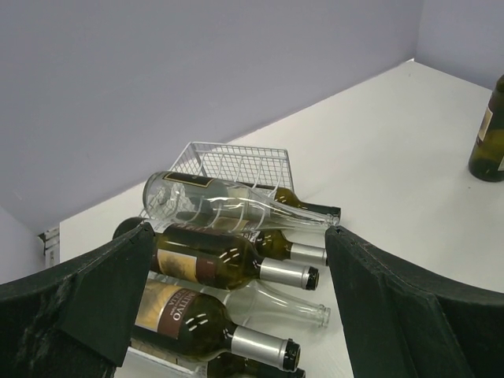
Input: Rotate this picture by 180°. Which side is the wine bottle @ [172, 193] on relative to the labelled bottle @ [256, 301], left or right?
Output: right
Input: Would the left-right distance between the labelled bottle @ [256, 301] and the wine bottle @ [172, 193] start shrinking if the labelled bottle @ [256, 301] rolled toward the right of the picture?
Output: no
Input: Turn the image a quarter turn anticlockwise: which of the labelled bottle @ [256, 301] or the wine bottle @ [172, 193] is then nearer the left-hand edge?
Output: the wine bottle
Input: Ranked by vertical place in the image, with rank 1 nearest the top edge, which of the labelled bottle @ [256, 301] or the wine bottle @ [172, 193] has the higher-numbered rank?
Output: the labelled bottle
